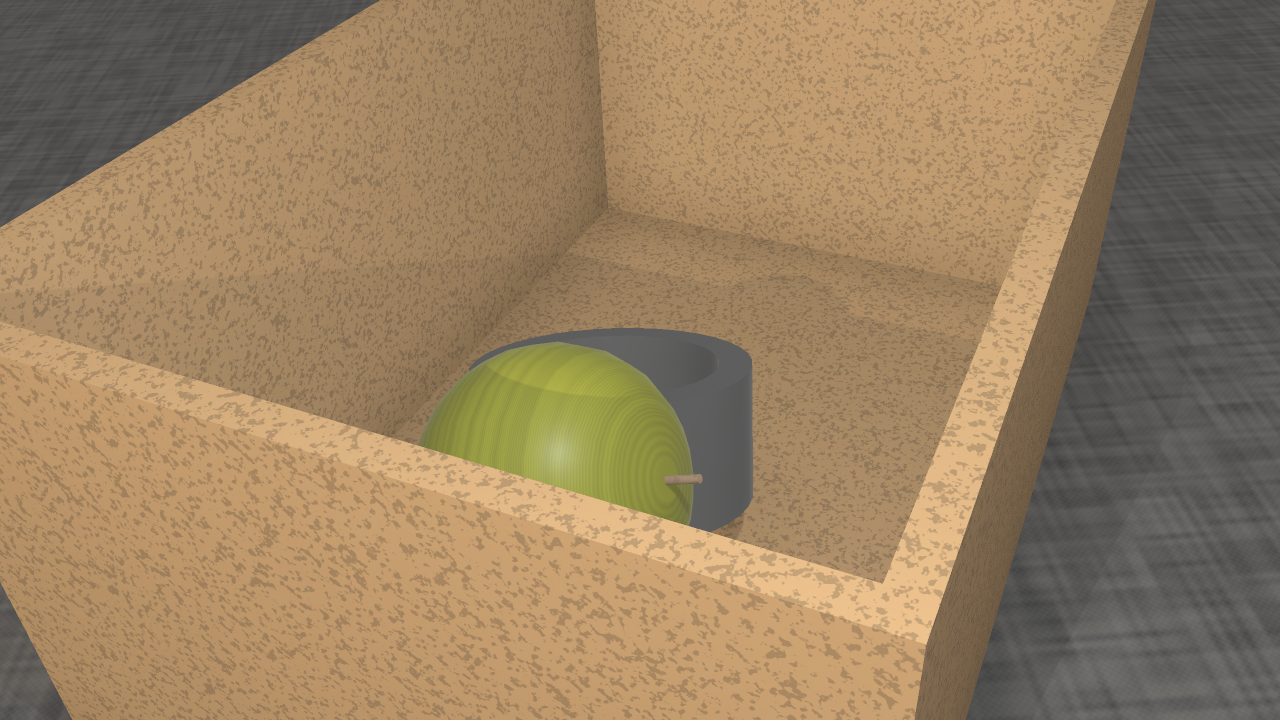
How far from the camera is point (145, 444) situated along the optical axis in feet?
0.879

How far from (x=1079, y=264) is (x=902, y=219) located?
0.620 ft

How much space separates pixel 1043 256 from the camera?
28.9 centimetres

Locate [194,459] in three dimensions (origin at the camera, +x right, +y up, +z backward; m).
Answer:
(-0.097, -0.022, -0.263)

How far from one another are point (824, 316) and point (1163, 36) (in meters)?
0.417

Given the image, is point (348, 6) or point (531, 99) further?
point (348, 6)

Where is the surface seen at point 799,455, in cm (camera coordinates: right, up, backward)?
(6.4, -3.9, -48.5)

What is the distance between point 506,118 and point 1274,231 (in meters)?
0.392

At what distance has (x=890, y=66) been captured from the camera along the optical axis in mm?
537

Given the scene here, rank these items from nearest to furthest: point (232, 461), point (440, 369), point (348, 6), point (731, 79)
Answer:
1. point (232, 461)
2. point (440, 369)
3. point (731, 79)
4. point (348, 6)

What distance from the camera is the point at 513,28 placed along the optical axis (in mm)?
519

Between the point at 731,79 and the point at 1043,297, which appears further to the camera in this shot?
the point at 731,79

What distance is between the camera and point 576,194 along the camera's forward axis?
61.2 centimetres

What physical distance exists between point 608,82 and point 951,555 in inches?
17.16

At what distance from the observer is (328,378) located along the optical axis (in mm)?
453

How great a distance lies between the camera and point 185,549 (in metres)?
0.288

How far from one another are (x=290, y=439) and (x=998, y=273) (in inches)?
16.20

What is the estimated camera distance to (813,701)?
21.8cm

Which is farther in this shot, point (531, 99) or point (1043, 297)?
point (531, 99)

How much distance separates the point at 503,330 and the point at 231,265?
186 mm

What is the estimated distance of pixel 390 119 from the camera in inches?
17.81

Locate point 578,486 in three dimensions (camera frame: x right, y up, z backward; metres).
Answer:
(-0.015, -0.032, -0.300)

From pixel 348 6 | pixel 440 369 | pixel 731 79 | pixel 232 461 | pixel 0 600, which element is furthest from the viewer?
pixel 348 6
